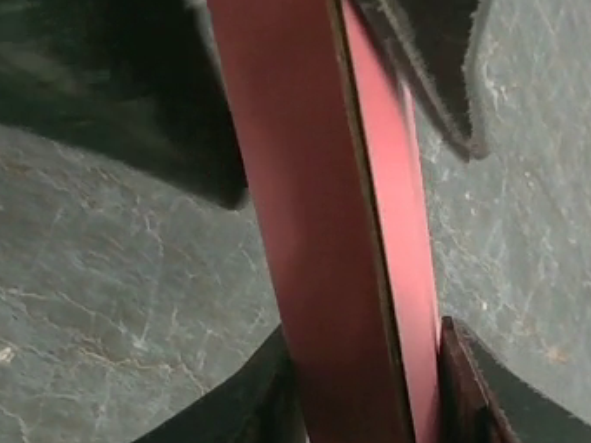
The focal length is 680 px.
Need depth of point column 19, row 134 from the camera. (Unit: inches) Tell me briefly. Looks like 7.6 inches.
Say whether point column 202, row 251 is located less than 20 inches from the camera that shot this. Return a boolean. True
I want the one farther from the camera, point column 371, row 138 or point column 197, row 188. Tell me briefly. It would be point column 197, row 188.
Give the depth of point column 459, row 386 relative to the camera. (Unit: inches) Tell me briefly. 4.0 inches, roughly.
